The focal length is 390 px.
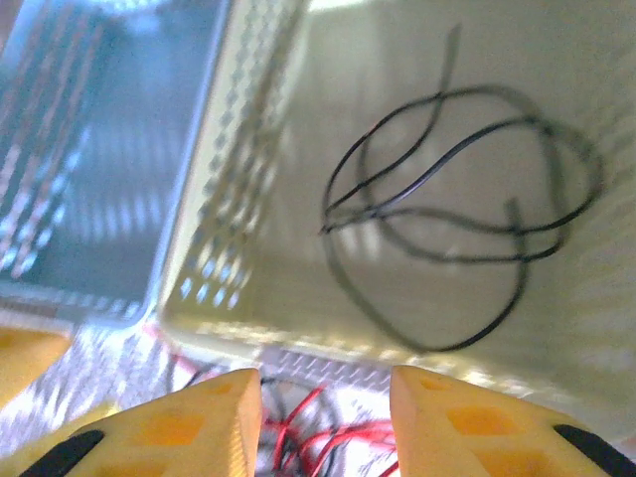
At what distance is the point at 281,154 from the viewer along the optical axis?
292 millimetres

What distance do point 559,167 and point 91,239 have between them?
1.176 feet

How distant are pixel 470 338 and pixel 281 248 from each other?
5.27 inches

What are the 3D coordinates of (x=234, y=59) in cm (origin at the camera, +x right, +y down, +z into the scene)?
(-5.3, -10.9, 23.5)

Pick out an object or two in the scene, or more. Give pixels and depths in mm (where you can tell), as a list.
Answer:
- thin black cable [457, 219]
- pale yellow-green perforated plastic basket [229, 209]: 240 mm

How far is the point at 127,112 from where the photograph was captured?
36.1 cm

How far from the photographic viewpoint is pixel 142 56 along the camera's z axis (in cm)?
37.5

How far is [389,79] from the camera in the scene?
0.281m

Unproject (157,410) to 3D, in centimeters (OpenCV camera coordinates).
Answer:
(-3.0, 3.2, 7.1)

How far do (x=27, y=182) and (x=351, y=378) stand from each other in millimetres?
328

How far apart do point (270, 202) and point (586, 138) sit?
19.7 cm

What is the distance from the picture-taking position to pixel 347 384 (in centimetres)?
15.8

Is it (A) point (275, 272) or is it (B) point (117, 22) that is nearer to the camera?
(A) point (275, 272)

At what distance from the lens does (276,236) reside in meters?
0.276

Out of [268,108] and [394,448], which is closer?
[394,448]

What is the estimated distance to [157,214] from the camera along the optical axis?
0.318 metres

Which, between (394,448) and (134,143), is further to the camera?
(134,143)

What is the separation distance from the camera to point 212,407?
0.071m
